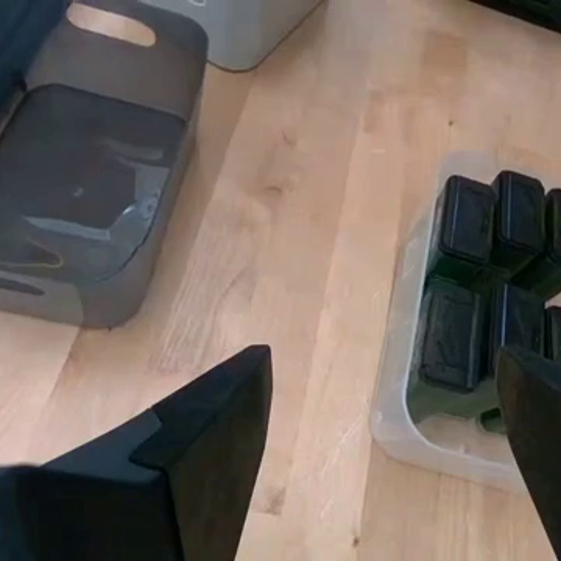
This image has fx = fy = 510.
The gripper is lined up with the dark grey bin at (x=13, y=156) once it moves 23 cm left and 2 cm up.
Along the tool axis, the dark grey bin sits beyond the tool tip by 25 cm.
